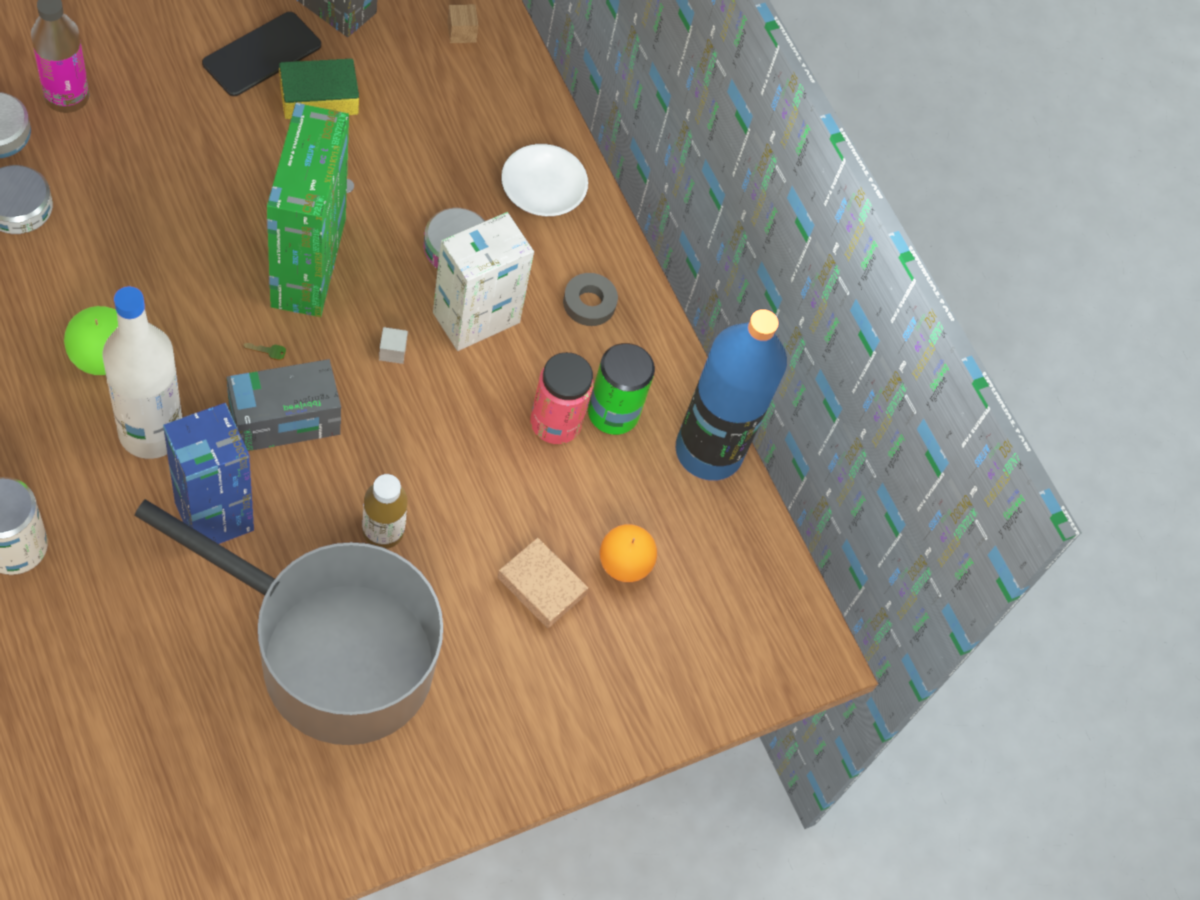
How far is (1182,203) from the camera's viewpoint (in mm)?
3546

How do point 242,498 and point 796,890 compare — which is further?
point 796,890

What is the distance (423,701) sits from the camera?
81.58 inches

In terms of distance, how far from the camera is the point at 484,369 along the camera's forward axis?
2.288 metres

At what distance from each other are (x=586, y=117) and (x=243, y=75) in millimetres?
568

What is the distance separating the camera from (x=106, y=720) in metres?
2.021

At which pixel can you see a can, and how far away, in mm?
[620, 388], 2166 mm

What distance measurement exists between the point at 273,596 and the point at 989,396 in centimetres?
80.9

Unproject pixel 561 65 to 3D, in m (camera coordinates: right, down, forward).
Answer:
(-0.059, -0.589, 2.800)

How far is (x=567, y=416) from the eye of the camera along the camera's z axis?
7.167 feet

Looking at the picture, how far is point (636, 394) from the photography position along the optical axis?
7.149ft

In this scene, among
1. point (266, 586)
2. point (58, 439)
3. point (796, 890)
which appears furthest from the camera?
point (796, 890)

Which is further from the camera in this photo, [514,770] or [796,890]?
[796,890]

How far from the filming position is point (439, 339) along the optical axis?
90.48 inches

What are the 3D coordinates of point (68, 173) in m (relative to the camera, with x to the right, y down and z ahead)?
(-0.678, -0.353, 2.332)

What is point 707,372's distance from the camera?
2.093 m

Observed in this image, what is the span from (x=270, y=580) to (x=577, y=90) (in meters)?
1.084

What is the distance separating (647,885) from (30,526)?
1204mm
